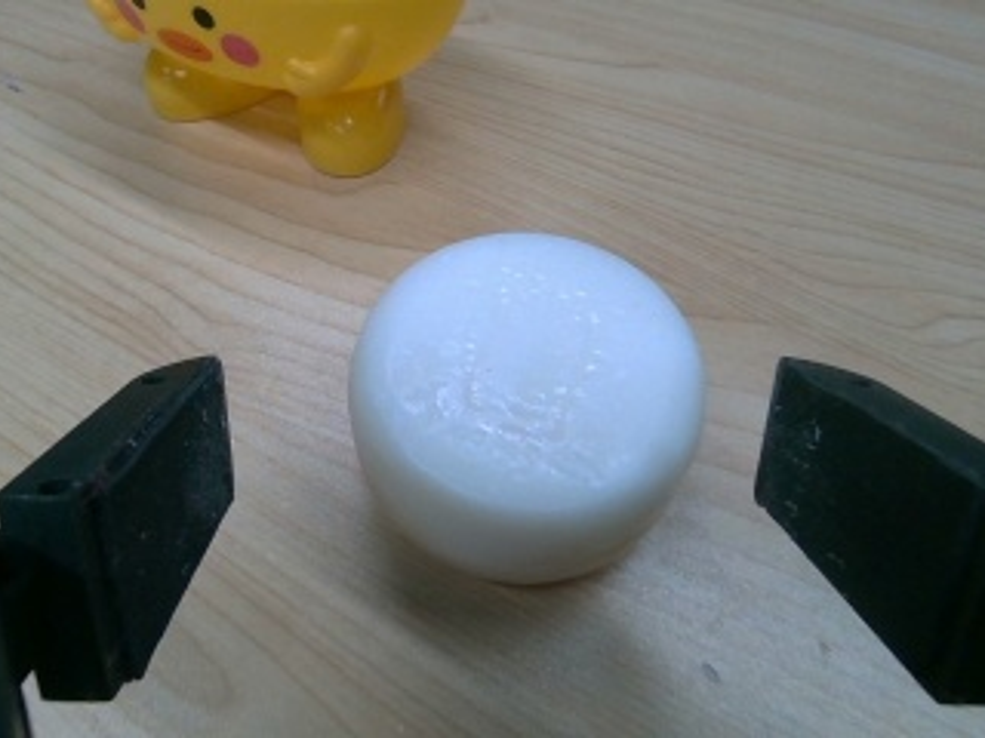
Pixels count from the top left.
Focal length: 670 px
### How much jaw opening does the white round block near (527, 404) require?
Close to 0.061m.

